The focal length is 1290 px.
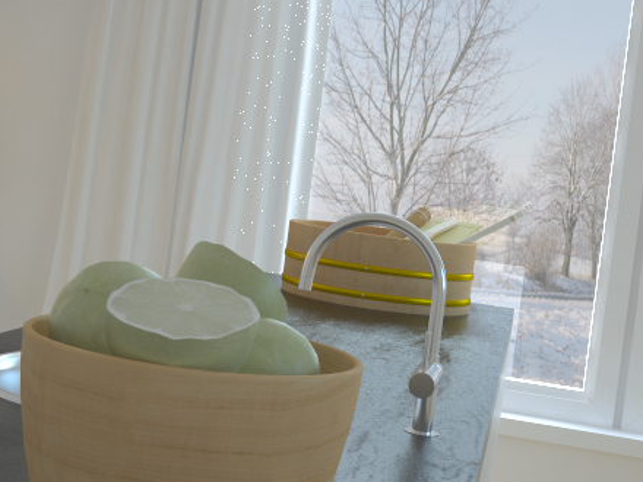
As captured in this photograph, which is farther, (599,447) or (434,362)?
(599,447)

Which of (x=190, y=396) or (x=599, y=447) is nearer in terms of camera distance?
(x=190, y=396)

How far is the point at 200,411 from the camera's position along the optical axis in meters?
0.68

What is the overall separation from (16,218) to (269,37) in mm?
1007

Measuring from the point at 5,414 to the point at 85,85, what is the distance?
2.91 m

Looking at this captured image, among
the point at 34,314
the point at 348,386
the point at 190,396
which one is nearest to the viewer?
the point at 190,396

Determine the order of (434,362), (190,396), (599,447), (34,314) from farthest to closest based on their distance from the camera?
(34,314), (599,447), (434,362), (190,396)

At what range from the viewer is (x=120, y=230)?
3.90 m

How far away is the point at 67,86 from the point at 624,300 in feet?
5.95

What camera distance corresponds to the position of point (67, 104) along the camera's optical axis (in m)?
4.03

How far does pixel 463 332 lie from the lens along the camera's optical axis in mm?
2248

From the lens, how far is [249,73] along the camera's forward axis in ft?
12.6

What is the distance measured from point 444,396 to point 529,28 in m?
2.50

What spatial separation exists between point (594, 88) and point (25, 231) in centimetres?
181

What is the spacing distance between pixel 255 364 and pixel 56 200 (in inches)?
134

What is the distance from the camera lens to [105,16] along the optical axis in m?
3.92

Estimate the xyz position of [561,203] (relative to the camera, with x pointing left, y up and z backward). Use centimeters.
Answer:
(-71, 11, -388)

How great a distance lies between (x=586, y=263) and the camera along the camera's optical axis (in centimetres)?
388

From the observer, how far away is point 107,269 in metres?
0.77

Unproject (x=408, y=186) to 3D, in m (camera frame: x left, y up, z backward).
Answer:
(-0.26, 0.17, -3.96)

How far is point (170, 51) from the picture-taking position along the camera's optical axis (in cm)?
390

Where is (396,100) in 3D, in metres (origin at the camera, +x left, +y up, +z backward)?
(-0.23, 0.43, -3.95)

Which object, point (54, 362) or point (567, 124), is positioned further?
point (567, 124)
